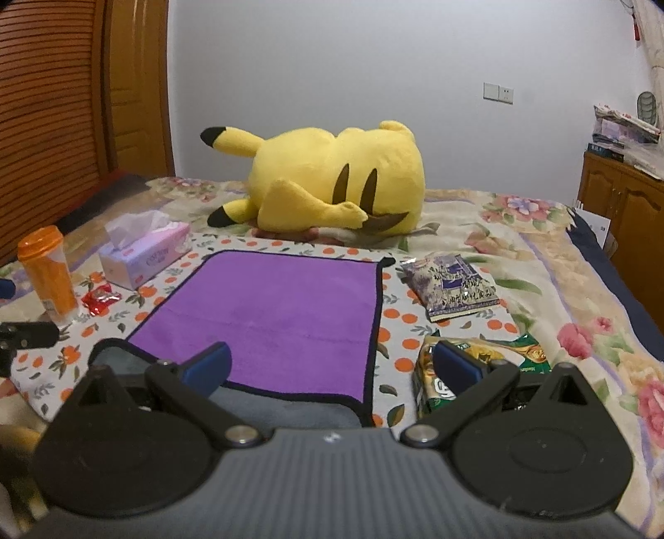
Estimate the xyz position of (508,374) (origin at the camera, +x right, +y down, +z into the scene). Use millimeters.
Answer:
(52, 30, 77)

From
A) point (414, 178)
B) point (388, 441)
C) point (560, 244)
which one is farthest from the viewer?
point (560, 244)

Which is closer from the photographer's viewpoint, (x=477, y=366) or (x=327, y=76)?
(x=477, y=366)

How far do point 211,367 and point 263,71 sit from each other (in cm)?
182.2

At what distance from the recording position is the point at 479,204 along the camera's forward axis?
0.813 meters

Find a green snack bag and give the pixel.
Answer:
(505, 353)

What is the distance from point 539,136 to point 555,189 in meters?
0.325

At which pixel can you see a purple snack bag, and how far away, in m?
[452,286], 0.395 m

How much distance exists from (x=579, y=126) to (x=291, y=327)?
1.866 meters

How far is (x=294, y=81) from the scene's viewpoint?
1454 mm

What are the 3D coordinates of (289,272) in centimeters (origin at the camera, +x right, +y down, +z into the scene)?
(-6.8, -0.1, 47.1)

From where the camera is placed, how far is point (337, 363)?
0.308m

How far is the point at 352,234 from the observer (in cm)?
63.6

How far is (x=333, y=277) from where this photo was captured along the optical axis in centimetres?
45.8

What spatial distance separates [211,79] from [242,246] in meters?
1.596

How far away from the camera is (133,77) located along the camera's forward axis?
4.053ft

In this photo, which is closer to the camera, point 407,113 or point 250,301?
point 250,301

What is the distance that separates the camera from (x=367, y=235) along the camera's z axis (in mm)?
632

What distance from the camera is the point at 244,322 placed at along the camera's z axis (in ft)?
1.185
